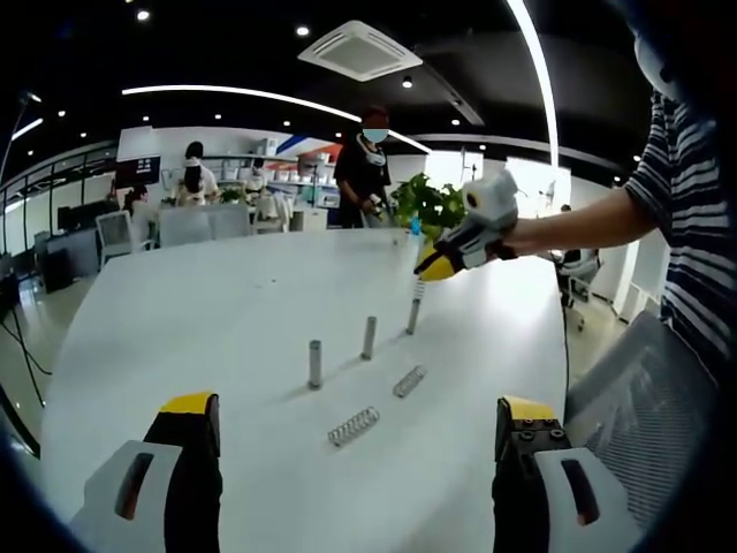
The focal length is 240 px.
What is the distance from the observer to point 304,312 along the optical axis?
403 mm

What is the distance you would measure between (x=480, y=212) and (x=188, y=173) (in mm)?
2313

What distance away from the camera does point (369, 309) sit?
443mm

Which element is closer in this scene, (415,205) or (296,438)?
(296,438)

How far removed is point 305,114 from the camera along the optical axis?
168.78 inches

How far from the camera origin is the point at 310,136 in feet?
15.615

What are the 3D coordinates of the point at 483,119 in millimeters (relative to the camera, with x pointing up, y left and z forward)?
(3362, -2396, 3628)

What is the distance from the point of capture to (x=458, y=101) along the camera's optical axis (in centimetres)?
319.7

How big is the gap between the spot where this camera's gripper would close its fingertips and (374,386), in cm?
15.1

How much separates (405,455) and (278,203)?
2.949 metres

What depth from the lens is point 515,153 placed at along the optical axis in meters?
4.026

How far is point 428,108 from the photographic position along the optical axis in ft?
12.451

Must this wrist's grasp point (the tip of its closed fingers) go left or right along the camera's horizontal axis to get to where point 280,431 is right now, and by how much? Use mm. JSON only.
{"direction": "left", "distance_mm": 79}

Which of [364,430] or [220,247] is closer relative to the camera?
[364,430]

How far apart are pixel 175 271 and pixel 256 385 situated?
1.671 feet

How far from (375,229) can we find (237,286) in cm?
116.7

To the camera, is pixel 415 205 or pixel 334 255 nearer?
pixel 334 255

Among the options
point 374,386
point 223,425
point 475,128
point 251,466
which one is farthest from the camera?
point 475,128

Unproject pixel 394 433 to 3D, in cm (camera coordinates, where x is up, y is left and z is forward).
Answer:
(-13.7, -2.8, 19.5)

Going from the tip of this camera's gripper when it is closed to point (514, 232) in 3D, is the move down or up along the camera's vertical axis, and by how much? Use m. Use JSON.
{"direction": "up", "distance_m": 0.135}

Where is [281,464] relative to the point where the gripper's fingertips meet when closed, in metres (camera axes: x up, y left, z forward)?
(-0.085, 0.070, 0.033)

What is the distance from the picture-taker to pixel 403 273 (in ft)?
2.243

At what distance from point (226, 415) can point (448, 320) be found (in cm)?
38.1

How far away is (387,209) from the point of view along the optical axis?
152.8cm

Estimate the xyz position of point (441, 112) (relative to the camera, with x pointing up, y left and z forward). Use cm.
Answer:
(352.0, -156.9, 383.9)

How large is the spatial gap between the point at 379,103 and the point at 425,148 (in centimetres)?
190.1

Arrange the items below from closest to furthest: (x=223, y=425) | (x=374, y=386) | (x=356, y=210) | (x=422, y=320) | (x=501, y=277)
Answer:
1. (x=223, y=425)
2. (x=374, y=386)
3. (x=422, y=320)
4. (x=501, y=277)
5. (x=356, y=210)
